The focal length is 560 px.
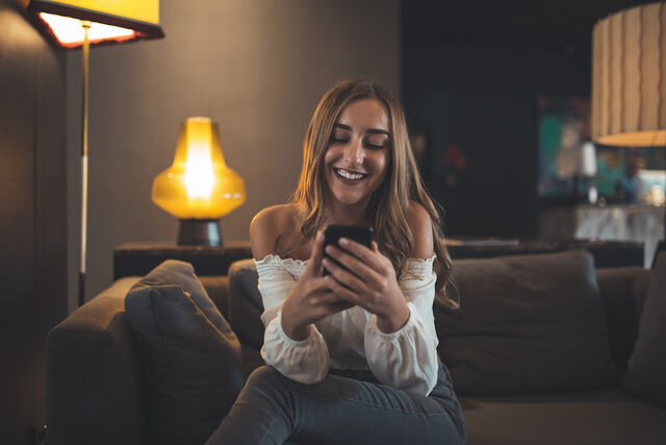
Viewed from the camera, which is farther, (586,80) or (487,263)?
(586,80)

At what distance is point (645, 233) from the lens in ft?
16.0

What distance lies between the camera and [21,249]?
5.52 feet

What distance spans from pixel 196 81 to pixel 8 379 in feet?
5.77

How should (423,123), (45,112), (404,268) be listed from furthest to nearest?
(423,123)
(45,112)
(404,268)

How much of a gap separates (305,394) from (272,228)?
0.48 meters

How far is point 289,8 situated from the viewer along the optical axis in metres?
2.97

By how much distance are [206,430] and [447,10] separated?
5.29 meters

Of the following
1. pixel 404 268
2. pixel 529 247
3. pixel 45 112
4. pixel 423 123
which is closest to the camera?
pixel 404 268

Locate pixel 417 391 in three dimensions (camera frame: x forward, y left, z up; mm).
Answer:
(1238, -187, -372)

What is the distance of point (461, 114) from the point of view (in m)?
6.68

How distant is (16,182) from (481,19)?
17.6 feet

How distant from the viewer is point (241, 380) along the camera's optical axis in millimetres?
1419

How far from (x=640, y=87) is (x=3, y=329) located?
213 cm

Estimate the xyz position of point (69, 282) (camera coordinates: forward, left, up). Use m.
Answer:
(2.76, 1.30, -0.30)

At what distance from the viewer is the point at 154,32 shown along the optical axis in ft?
6.50

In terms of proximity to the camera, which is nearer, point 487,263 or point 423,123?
point 487,263

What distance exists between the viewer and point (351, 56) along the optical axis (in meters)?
3.05

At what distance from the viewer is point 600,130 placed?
6.92 ft

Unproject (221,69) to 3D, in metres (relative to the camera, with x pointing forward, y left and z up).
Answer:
(2.90, 0.58, 0.79)

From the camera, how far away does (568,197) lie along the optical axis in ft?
20.7

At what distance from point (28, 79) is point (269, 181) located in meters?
1.38
